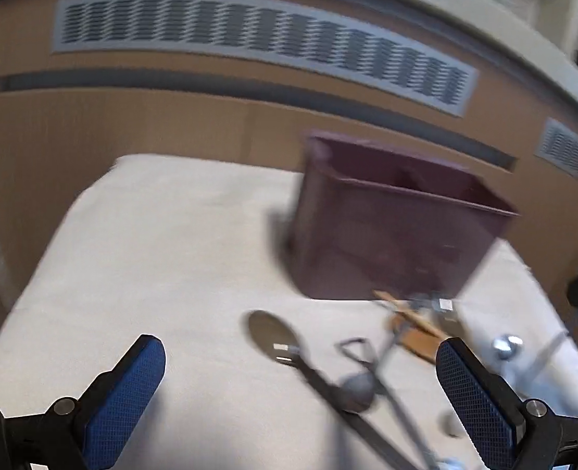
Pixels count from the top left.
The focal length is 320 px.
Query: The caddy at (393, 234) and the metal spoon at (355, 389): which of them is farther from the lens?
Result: The caddy is further.
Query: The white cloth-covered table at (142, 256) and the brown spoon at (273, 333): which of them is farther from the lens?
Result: The white cloth-covered table is further.
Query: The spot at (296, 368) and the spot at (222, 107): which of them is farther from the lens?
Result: The spot at (222, 107) is further.
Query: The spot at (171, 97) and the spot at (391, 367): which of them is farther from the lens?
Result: The spot at (171, 97) is further.
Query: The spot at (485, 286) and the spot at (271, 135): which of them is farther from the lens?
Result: The spot at (271, 135) is further.
